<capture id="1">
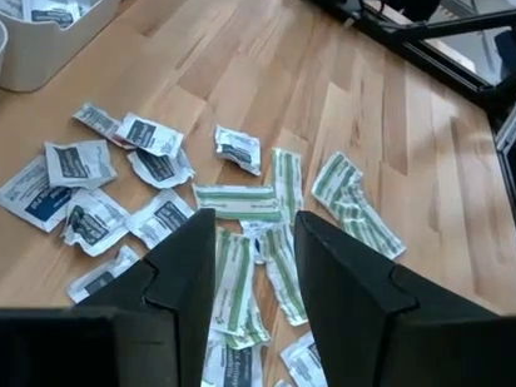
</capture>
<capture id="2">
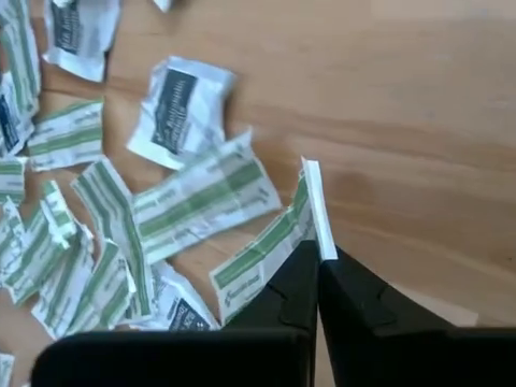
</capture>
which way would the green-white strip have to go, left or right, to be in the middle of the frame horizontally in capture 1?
left
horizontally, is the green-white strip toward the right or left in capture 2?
left
